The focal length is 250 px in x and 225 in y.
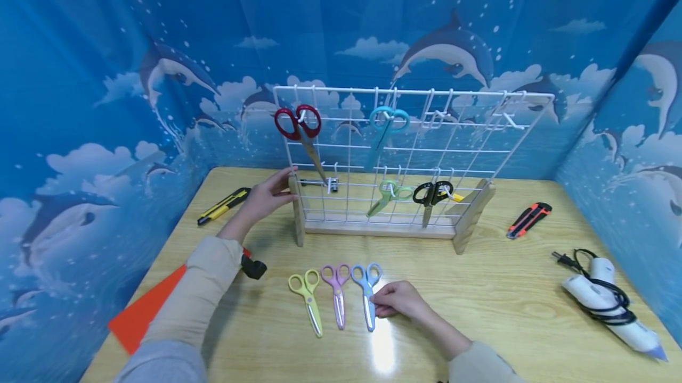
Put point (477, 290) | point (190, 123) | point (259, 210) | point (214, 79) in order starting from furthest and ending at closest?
point (190, 123) → point (214, 79) → point (477, 290) → point (259, 210)

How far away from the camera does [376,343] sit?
445 millimetres

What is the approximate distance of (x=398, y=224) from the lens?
1.909 feet

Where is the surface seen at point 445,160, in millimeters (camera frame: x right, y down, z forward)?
(285, -95, 690)

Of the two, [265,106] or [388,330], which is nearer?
[388,330]

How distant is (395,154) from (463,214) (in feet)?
0.803

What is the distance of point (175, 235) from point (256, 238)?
0.192 meters

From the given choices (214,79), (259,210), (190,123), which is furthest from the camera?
(190,123)

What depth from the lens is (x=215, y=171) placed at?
0.724m

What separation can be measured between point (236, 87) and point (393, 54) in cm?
35.3

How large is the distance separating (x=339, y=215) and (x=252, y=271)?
0.233 metres

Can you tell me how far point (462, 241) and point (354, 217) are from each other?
9.39 inches

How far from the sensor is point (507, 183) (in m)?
0.737

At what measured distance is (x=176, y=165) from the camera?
0.585 metres

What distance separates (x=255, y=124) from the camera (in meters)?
0.632

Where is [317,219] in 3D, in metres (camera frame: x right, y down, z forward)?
(-0.056, 0.072, 0.587)

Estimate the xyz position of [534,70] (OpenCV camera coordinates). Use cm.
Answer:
(38.9, -27.2, 50.9)

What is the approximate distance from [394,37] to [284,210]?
47.2cm

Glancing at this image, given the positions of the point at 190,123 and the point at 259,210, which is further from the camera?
the point at 190,123

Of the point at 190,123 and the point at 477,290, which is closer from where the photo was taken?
the point at 477,290

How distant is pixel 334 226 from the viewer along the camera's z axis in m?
0.582

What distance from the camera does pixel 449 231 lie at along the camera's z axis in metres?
0.564

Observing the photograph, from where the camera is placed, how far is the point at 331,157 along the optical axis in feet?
2.336
